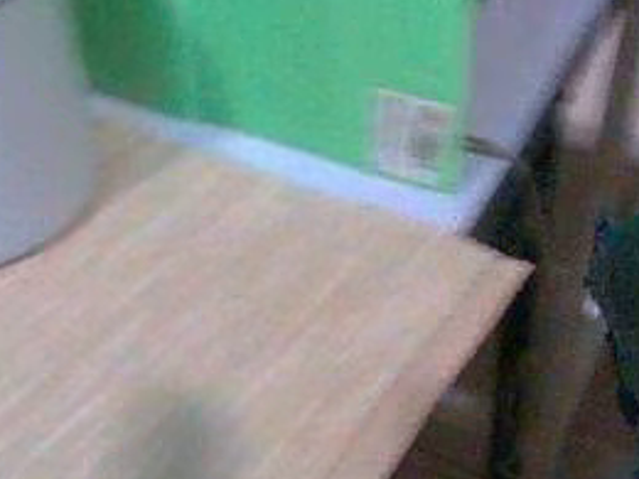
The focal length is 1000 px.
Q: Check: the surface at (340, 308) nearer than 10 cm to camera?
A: Nope
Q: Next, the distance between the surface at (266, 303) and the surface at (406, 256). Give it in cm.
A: Roughly 3.7 cm.
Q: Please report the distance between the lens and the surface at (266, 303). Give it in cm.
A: 24.1 cm, roughly.
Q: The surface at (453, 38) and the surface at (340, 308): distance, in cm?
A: It comes to 6.9 cm.
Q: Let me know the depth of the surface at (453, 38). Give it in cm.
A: Close to 23.4 cm.
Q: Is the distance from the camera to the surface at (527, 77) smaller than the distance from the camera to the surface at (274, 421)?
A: Nope
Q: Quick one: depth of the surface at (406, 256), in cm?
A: I'd say 25.1 cm.
